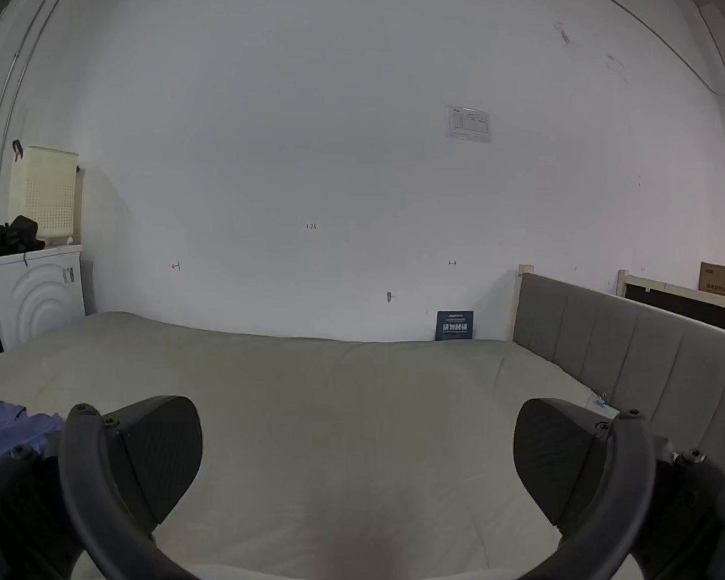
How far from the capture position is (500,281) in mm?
1218

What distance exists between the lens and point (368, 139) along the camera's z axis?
1.066m

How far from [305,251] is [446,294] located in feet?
2.075

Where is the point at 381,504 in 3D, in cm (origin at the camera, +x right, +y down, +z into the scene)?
(3.2, 36.8, 40.0)

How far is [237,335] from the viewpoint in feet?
3.598

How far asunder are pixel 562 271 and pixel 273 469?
1485 mm

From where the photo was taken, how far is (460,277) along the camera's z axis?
120.3cm

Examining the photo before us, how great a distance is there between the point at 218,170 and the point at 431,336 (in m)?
1.190

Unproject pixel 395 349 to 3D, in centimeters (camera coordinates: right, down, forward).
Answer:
(12.8, 23.4, 109.3)

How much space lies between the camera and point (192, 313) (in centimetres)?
116.2

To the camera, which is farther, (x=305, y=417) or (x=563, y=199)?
(x=563, y=199)

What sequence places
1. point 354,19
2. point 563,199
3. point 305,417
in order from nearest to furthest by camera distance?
point 305,417 → point 354,19 → point 563,199

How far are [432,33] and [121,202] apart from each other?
1752 mm

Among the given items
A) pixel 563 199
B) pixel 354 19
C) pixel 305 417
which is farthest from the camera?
pixel 563 199

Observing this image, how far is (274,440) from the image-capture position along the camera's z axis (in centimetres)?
54.0

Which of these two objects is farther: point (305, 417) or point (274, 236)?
point (274, 236)

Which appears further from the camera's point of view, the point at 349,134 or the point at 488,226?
the point at 488,226

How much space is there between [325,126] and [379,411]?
3.484 feet

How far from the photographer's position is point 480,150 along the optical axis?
1.095m

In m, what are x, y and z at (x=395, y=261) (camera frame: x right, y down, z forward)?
(0.136, -0.119, 1.174)

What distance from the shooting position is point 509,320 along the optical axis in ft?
4.035

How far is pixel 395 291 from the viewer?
1198mm

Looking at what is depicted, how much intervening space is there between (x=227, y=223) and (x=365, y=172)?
62.0 cm
